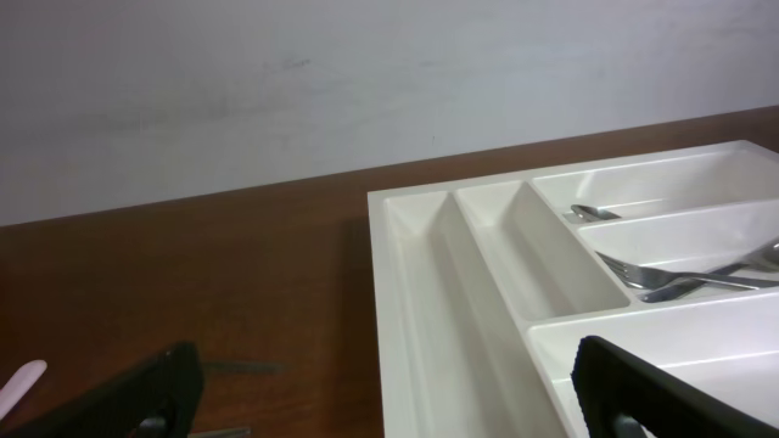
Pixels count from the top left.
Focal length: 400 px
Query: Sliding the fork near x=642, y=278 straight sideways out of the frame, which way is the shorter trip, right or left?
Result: Right.
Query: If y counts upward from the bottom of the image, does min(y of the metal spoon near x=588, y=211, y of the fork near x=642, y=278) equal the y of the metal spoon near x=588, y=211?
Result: No.
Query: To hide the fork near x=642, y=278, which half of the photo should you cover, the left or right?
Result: Right.
